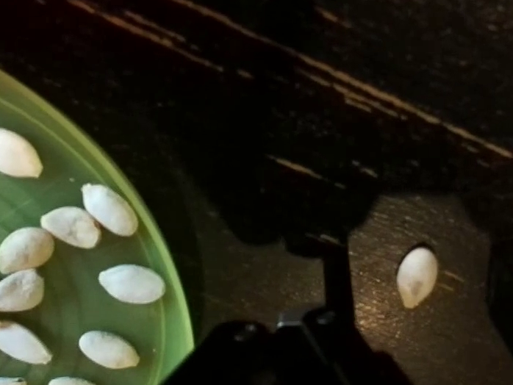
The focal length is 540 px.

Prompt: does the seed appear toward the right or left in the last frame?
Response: Right

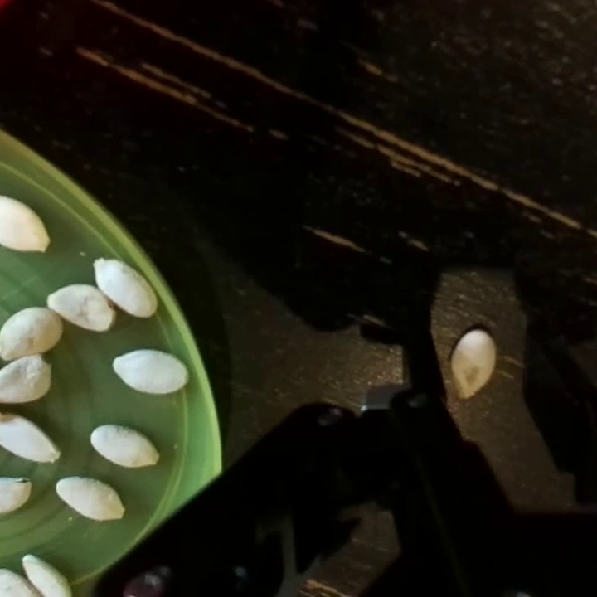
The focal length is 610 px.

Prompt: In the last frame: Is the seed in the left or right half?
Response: Left

